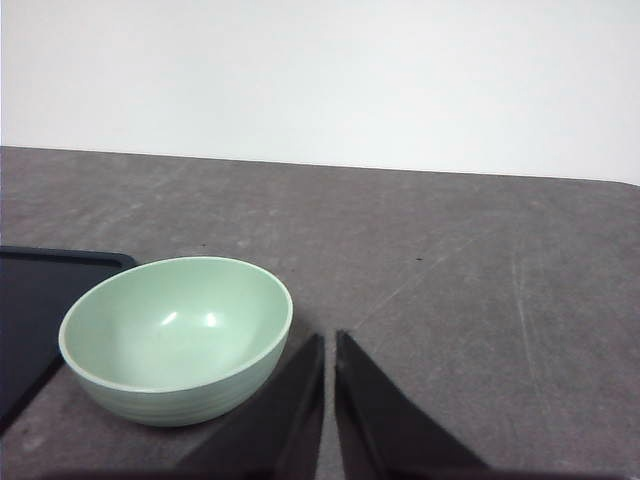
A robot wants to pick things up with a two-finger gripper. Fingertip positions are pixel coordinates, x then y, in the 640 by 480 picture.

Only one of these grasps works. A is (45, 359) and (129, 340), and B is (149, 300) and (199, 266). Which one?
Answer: A

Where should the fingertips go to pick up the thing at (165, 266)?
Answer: [[231, 367], [256, 444]]

